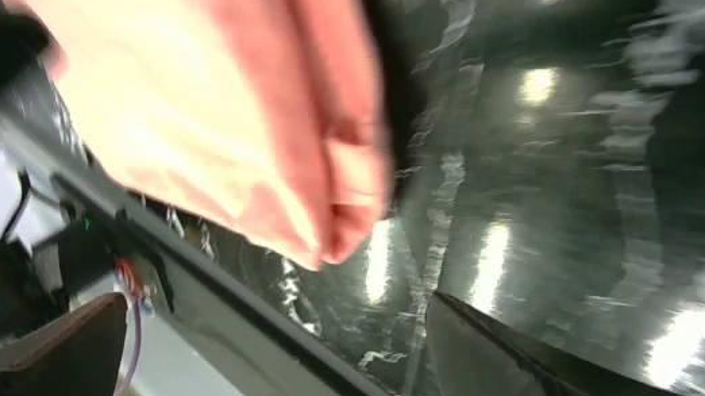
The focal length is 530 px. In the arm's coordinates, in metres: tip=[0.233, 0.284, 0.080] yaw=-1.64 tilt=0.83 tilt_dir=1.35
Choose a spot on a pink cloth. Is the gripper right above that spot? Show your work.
Pink cloth: at (216, 79)
Spot straight below the gripper: (426, 194)
Gap right in the image: about -0.072 m
Gap up in the image: about 0.028 m
Image right, in the arm's axes = (cos(yaw), sin(yaw)) = (cos(-1.64), sin(-1.64)) = (-0.069, -0.998)
Image up, in the arm's axes = (-sin(yaw), cos(yaw)) = (0.998, -0.069)
Move = gap right * image right + gap up * image up = -0.072 * (-0.069, -0.998) + 0.028 * (0.998, -0.069) = (0.033, 0.070) m
Goal = tip + move = (0.233, 0.284) + (0.033, 0.070) = (0.266, 0.354) m
Distance to move = sqrt(0.033^2 + 0.070^2) = 0.077 m
Lined up (within 0.02 m)? 0.077 >= 0.02, so no
